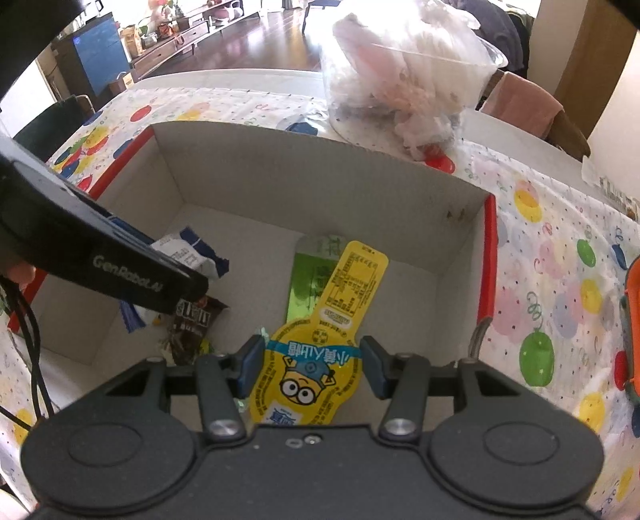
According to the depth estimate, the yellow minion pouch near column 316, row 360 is 142 millimetres from the camera.
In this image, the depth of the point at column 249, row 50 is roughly 2332 millimetres.
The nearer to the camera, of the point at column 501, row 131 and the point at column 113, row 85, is the point at column 501, row 131.
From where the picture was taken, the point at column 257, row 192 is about 248 millimetres away.
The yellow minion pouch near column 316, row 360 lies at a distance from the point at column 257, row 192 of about 162 millimetres.
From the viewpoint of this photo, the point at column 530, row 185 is 313 millimetres away.
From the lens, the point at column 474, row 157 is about 334 millimetres away.
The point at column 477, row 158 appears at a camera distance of 333 millimetres.
